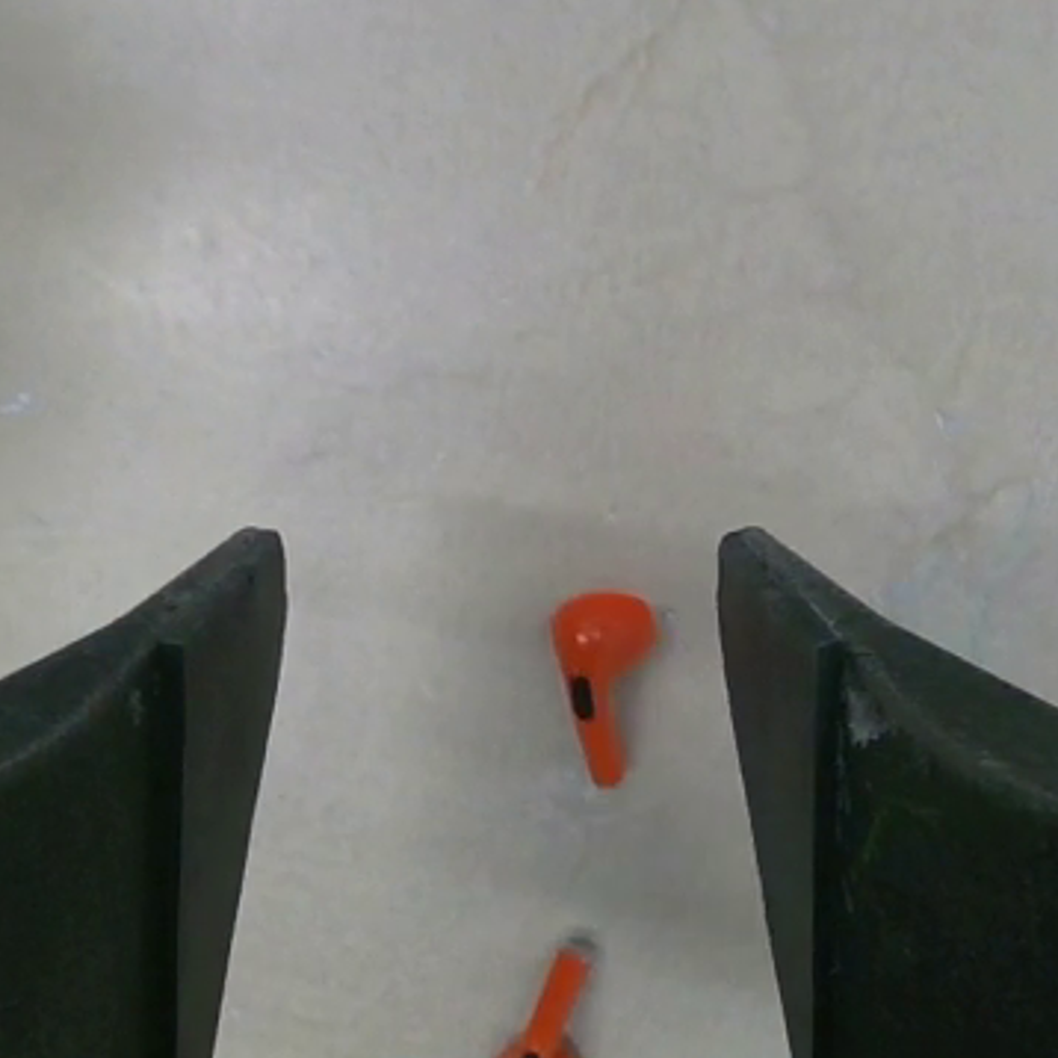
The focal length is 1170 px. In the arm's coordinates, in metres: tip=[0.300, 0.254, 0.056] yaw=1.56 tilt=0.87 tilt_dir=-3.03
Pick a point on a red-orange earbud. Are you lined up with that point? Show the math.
Red-orange earbud: pixel (598, 630)
Going straight down, the gripper lands at: (542, 520)
Gap right in the image ≈ 0.009 m
Gap up in the image ≈ -0.017 m
Image right, in the arm's axes = (cos(yaw), sin(yaw)) = (cos(1.56), sin(1.56)) = (0.011, 1.000)
Image up, in the arm's axes = (-sin(yaw), cos(yaw)) = (-1.000, 0.011)
Move = gap right * image right + gap up * image up = 0.009 * (0.011, 1.000) + (-0.017) * (-1.000, 0.011) = (0.017, 0.009) m
Goal = tip + move = (0.300, 0.254) + (0.017, 0.009) = (0.317, 0.263) m
Length of the move = sqrt(0.017^2 + 0.009^2) = 0.019 m
Lined up (within 0.02 m)? 0.019 < 0.02, so yes
